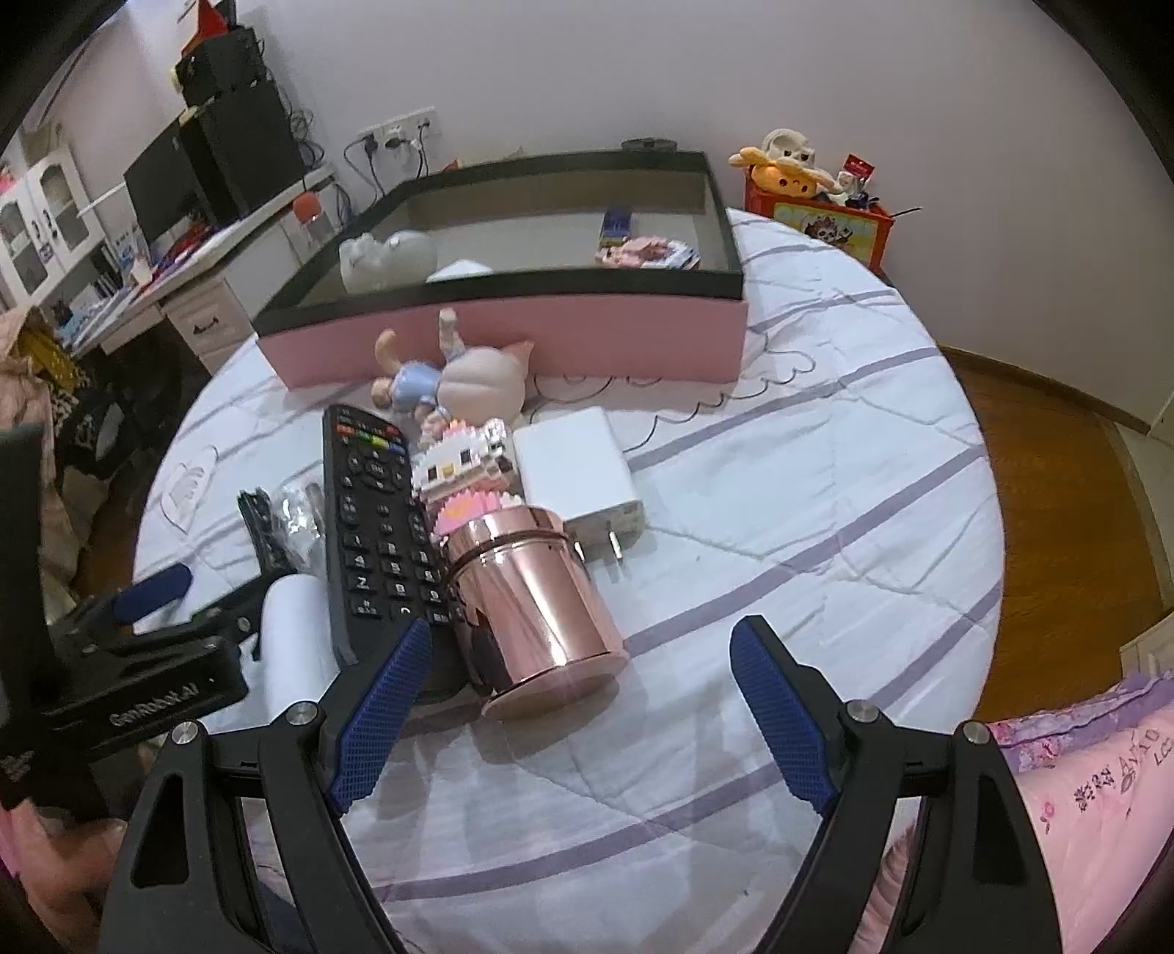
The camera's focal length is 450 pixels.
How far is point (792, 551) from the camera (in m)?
0.153
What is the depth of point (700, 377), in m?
0.205
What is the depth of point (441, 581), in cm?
14.8
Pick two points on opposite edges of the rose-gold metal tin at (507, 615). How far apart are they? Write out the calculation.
Actual size ≈ 4.1 cm
Edges: (457, 632), (593, 587)
Size in pixels = √((593 − 457)² + (632 − 587)²) = 143 px
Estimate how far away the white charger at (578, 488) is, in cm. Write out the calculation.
Actual size ≈ 5.3 cm
Edges: (551, 418), (600, 544)
Size in pixels = √((600 − 551)² + (544 − 418)²) = 135 px
Distance from the camera = focal length × actual size / size in pixels = 450 × 5.3 / 135 = 17.7 cm
